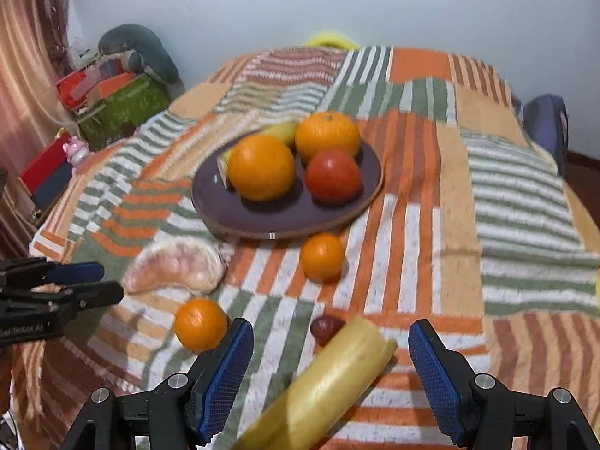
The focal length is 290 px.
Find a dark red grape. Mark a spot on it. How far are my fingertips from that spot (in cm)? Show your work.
Where the fingertips would meet: at (331, 333), depth ~ 12.9 cm
Dark red grape: at (325, 328), depth ~ 17.4 cm
Ahead = object depth - fingertip depth = 17.4 - 12.9 = 4.5 cm
Right of the fingertips ~ -0.4 cm
Down from the fingertips ~ 1.0 cm
Straight-line distance = sqrt(ahead**2 + right**2 + down**2) = sqrt(4.5**2 + (-0.4)**2 + 1.0**2) = 4.6 cm
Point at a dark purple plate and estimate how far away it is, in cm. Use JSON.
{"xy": [287, 219], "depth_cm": 24.4}
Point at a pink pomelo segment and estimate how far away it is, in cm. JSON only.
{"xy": [176, 268], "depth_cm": 20.9}
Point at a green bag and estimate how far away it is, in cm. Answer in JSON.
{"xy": [116, 102], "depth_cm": 99.3}
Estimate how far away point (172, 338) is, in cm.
18.0
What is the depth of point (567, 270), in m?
0.18
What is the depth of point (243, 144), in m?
0.23
